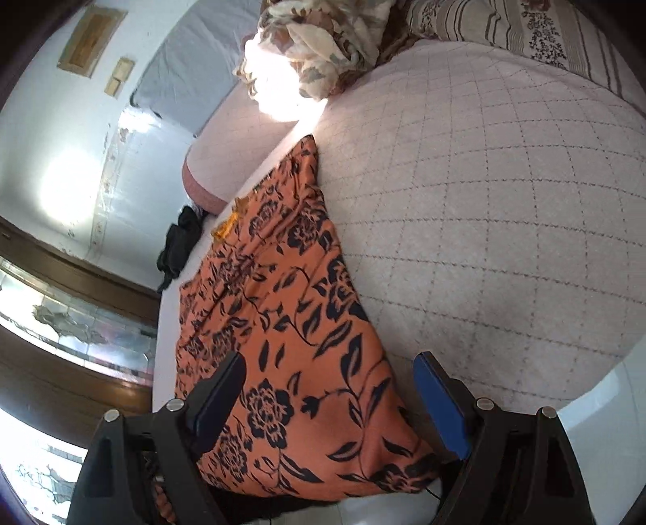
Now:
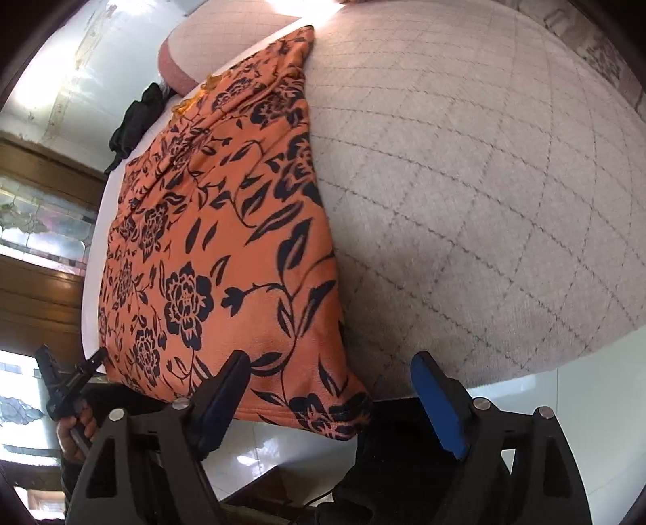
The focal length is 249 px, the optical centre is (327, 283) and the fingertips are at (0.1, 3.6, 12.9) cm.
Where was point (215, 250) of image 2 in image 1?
[287, 368]
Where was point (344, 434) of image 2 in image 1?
[417, 487]
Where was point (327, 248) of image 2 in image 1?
[379, 354]
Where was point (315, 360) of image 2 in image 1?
[385, 439]
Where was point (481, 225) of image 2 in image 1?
[494, 299]
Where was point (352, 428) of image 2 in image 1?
[422, 482]
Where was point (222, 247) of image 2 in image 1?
[293, 365]
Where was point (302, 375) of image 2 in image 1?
[374, 454]
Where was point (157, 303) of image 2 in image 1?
[239, 414]
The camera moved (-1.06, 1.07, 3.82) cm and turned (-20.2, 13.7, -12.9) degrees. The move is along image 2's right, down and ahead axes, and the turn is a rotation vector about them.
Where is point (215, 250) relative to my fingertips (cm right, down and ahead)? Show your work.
Match in image 1: (287, 368)
Lens distortion: too large to triangulate
Estimated depth ≈ 18.7 cm
Right of the camera ≈ -9.1 cm
Down from the camera ≈ -2.7 cm
From the fingertips = (right, down, depth) − fingertips = (-9.1, -2.7, 18.7) − (0.1, 3.6, 12.9) = (-9.2, -6.3, 5.8) cm
Between the fingers? no
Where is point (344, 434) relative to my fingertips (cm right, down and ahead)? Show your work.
Match in image 1: (417, 487)
Lens distortion: too large to triangulate
Estimated depth ≈ 12.5 cm
Right of the camera ≈ 1.0 cm
Down from the camera ≈ 8.7 cm
From the fingertips = (right, down, depth) − fingertips = (1.0, 8.7, 12.5) − (0.1, 3.6, 12.9) = (0.9, 5.1, -0.4) cm
Between the fingers? no
